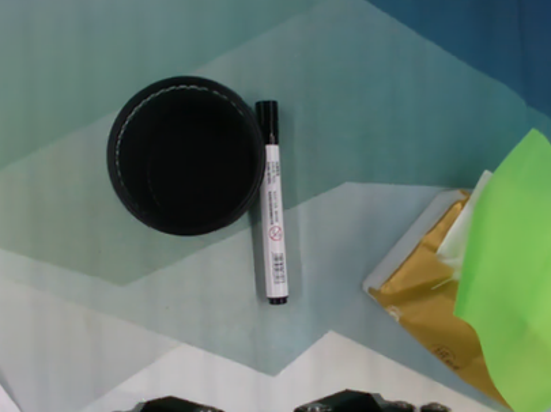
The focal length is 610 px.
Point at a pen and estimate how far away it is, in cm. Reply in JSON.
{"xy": [265, 106], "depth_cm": 42.8}
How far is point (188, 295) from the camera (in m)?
0.445
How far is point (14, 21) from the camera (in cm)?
43.9
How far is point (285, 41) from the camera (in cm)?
44.3
